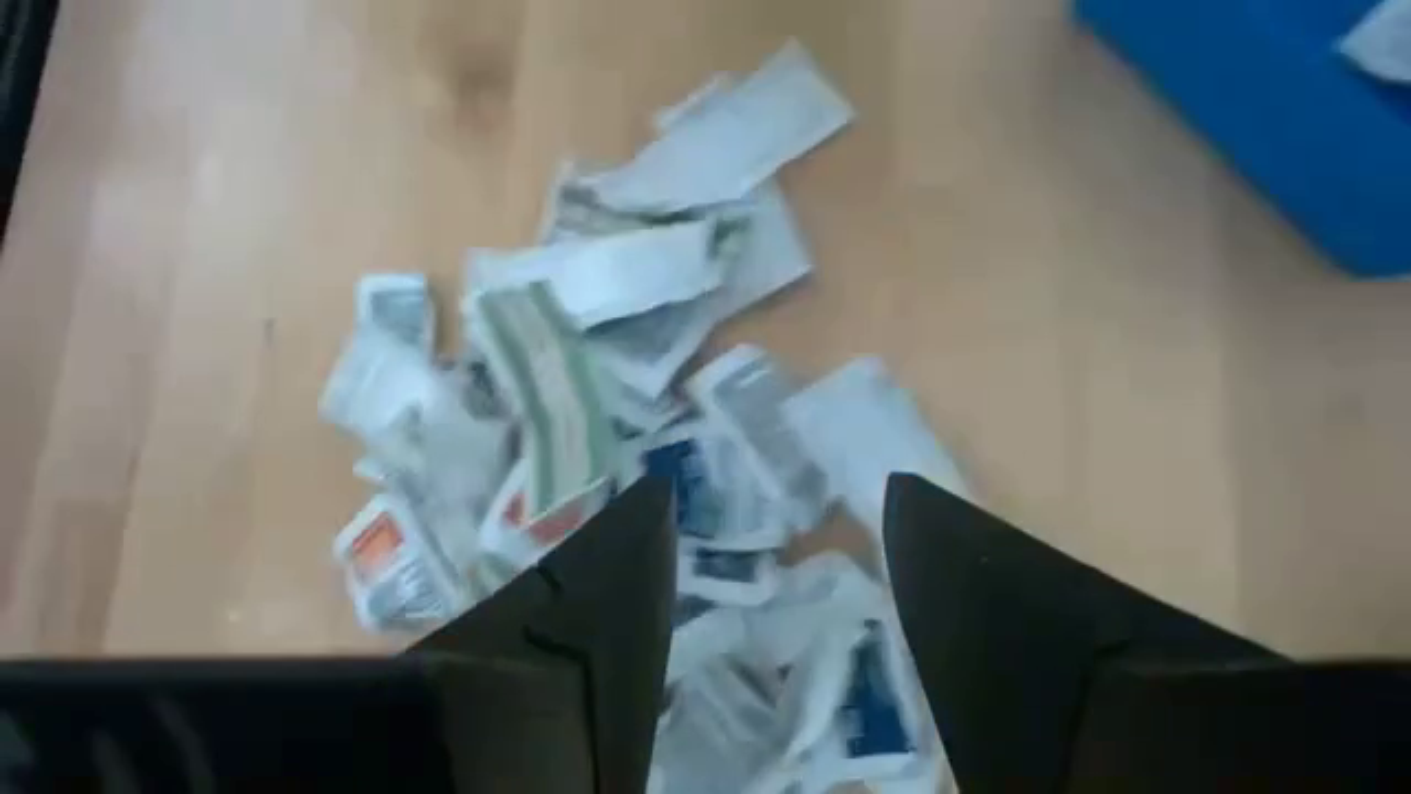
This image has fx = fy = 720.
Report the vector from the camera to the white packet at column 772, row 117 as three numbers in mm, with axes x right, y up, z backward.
(22, 96, -245)

